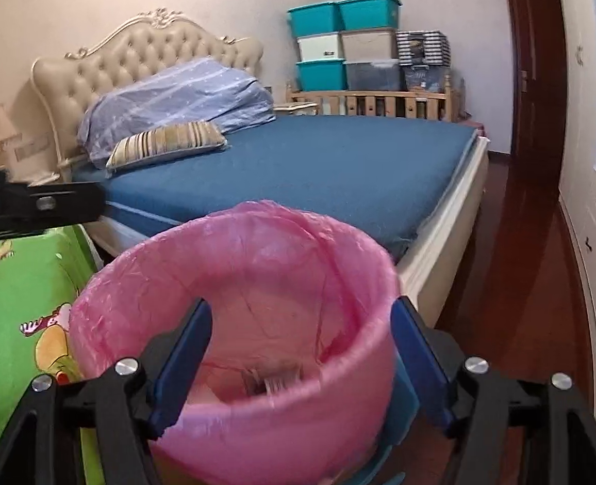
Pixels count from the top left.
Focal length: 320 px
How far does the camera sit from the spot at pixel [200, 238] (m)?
I'd say 0.310 meters.
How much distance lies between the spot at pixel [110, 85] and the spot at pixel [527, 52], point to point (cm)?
373.3 centimeters or so.
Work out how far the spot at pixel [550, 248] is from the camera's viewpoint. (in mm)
About 1468 millimeters.
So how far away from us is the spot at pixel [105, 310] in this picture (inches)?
It's about 8.1 inches away.
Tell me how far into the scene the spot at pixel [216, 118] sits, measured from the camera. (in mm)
I'd estimate 1761 millimeters.
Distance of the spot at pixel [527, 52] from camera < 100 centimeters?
Nope
